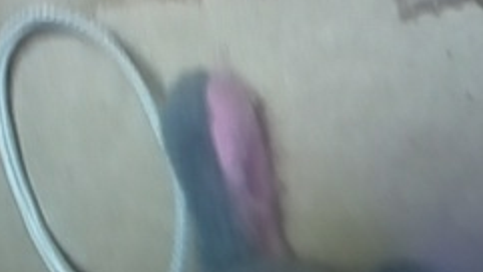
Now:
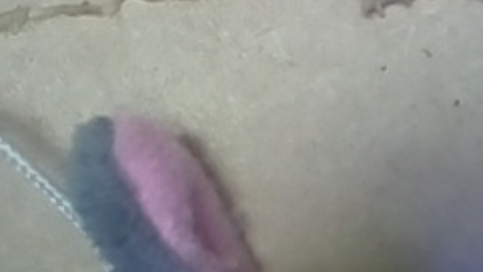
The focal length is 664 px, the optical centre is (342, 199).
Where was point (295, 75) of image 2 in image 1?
[340, 62]
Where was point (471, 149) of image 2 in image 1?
[478, 134]
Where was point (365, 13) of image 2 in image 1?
[402, 17]
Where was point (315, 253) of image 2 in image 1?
[344, 208]
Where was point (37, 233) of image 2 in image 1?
[118, 173]
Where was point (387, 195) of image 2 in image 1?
[407, 166]
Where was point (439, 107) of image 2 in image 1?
[455, 98]
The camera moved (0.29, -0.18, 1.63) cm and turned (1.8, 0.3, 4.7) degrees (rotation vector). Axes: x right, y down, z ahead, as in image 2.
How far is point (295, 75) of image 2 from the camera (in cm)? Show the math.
In image 1: (340, 62)
Lens distortion: small
With the camera's turn undone = (340, 62) rotated by (-1.8, -0.3, -4.7) degrees = (326, 84)
Parallax in x = 326 - 295 = 31 px
Pixels from centre = 326 - 342 = -16 px
Depth = (focal length × move right - pixels from centre × move ahead) / parallax = (664 × 0.29 - (-16) × 1.63) / 31 = (192.56 - (-26.08)) / 31 = 218.64 / 31 = 7.1 cm
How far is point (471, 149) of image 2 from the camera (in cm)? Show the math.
In image 1: (478, 134)
Lens distortion: small
With the camera's turn undone = (478, 134) rotated by (-1.8, -0.3, -4.7) degrees = (469, 144)
Parallax in y = 144 - 149 = -5 px, too small to triangulate
Depth by eye ≈ 6.8 cm
